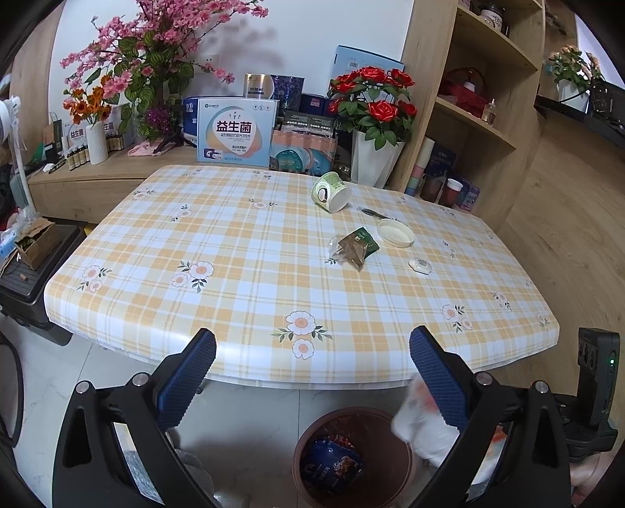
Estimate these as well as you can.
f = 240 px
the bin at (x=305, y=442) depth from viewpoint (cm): 36
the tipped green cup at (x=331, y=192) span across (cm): 8
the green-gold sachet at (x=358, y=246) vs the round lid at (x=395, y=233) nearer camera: green-gold sachet
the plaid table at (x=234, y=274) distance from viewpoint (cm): 35
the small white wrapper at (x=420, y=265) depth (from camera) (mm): 438
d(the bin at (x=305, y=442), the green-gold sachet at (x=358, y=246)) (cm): 38
